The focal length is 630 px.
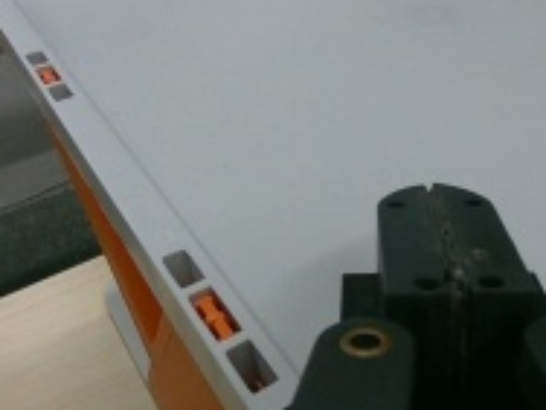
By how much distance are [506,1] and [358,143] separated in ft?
0.326

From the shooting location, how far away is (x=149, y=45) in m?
0.204

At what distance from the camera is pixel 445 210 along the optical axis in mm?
92

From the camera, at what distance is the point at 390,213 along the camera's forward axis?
9.3 cm

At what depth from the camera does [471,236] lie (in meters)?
0.084

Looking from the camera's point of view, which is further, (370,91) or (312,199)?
(370,91)

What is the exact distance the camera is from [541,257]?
9.8cm

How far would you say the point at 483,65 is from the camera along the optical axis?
0.573 ft

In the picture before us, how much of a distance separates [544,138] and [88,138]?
10.5 cm

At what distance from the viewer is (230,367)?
0.280 feet

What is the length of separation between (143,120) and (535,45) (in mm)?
115

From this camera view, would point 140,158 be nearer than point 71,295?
Yes

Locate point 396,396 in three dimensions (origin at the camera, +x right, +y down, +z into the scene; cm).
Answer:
(1.2, 1.8, 6.0)

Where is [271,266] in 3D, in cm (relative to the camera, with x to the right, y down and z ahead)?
(0.0, 1.0, 10.3)

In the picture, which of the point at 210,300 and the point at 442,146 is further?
the point at 442,146

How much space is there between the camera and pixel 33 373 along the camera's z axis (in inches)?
12.81

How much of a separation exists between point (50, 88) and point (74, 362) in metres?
0.187

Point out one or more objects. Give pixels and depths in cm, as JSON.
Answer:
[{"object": "flat lid", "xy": [492, 33], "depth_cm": 19.0}]
